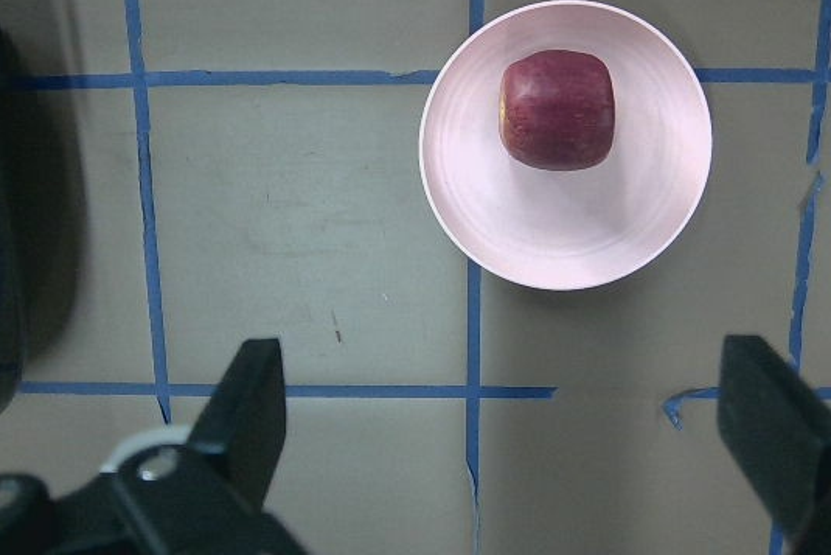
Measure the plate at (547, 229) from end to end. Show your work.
Actual size ≈ 19.6 cm
Edges: (420, 145), (710, 145)
Apparent size = 710 − 420 = 290 px
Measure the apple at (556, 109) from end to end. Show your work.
Actual size ≈ 7.4 cm
Edges: (556, 50), (556, 170)
Apparent size = 170 − 50 = 120 px
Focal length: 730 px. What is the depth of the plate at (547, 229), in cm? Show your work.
Distance = focal length × actual size ÷ apparent size = 730 × 19.6 ÷ 290 = 49.3 cm
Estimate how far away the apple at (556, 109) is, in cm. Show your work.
Distance = focal length × actual size ÷ apparent size = 730 × 7.4 ÷ 120 = 45.0 cm
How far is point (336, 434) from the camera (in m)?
0.564
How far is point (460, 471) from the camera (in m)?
0.567
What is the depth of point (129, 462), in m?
0.099
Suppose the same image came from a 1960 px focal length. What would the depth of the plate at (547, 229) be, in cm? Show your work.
Distance = focal length × actual size ÷ apparent size = 1960 × 19.6 ÷ 290 = 132.5 cm
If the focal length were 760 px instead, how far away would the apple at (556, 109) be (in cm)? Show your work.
Distance = focal length × actual size ÷ apparent size = 760 × 7.4 ÷ 120 = 46.9 cm
